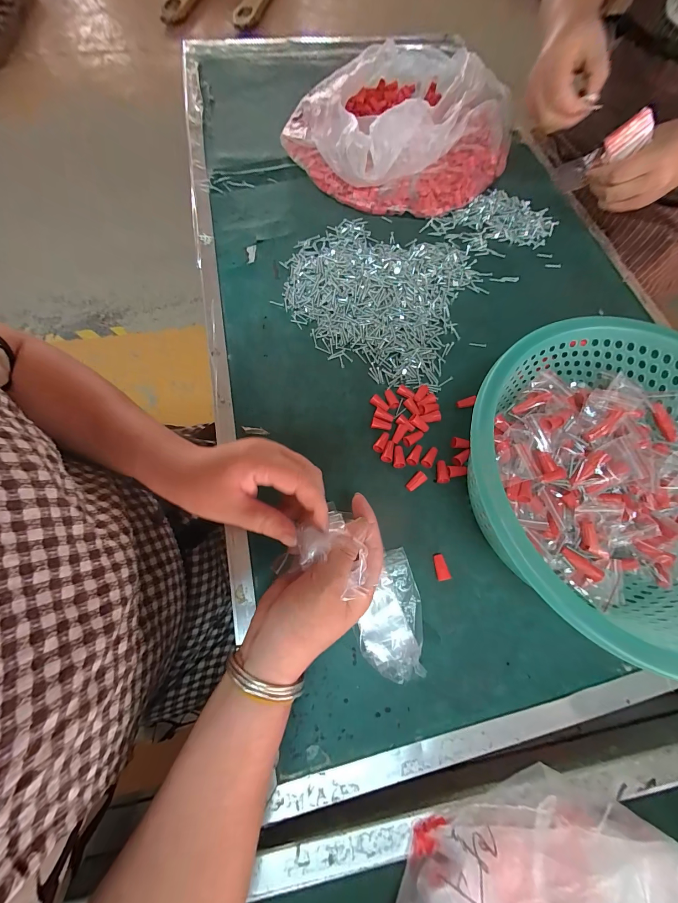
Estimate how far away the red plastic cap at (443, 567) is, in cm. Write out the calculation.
Edges: (435, 554), (445, 581)
Actual size ≈ 2.8 cm
Size in the image = √((445 − 435)² + (581 − 554)²) = 29 px
Focal length ≈ 310 px
Depth = focal length × actual size / size in the image = 310 × 2.8 / 29 = 29.9 cm
